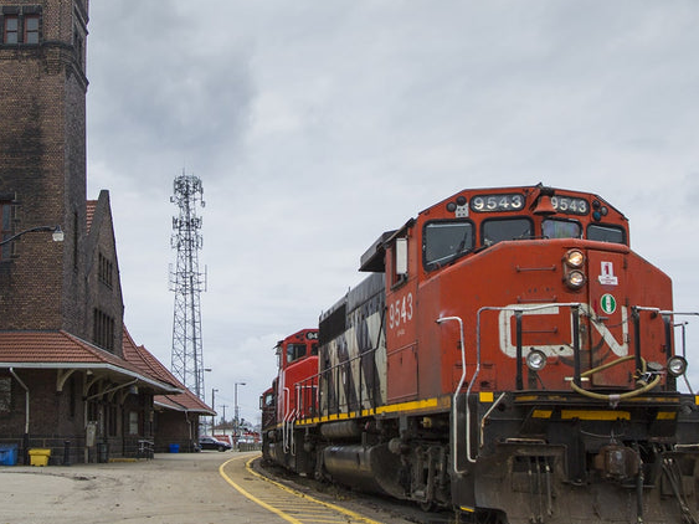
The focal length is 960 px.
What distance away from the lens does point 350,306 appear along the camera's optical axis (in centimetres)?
1803

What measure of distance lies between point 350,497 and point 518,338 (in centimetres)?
849

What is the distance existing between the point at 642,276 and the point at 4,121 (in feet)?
83.9

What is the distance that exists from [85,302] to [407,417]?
24.2 meters

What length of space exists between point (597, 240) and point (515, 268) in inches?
64.4

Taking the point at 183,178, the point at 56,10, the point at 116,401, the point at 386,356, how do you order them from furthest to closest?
the point at 183,178, the point at 116,401, the point at 56,10, the point at 386,356

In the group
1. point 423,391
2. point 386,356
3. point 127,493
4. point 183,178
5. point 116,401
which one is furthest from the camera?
point 183,178

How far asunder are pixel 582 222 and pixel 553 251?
1.28 m

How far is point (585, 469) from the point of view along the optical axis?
10563 millimetres

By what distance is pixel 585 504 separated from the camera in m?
10.5

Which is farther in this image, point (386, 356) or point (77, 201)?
point (77, 201)

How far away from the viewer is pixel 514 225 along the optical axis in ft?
39.7

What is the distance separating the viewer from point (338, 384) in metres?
18.2

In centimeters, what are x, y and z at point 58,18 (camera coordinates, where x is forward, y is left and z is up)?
(3195, 997, 839)

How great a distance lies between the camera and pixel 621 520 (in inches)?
411

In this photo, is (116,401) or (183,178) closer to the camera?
(116,401)

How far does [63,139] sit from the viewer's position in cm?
3152

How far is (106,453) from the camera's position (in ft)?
112

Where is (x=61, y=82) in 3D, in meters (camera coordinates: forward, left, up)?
(31.66, 9.77, 6.10)

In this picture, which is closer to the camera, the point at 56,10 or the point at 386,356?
the point at 386,356

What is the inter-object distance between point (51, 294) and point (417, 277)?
21403 mm

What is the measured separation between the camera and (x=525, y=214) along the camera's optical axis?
12092mm

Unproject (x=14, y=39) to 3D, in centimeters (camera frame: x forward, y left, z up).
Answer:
(3189, 1152, 767)
